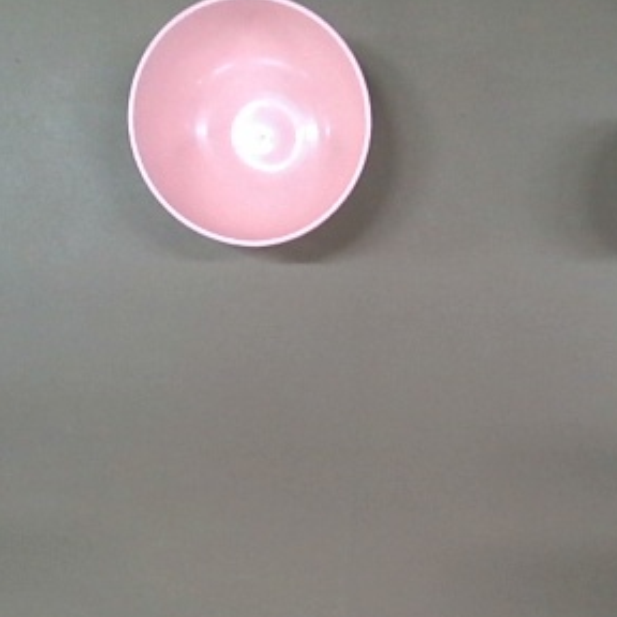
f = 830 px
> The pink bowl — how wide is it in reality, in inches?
5.3 in
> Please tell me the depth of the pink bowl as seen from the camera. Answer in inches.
19.5 in
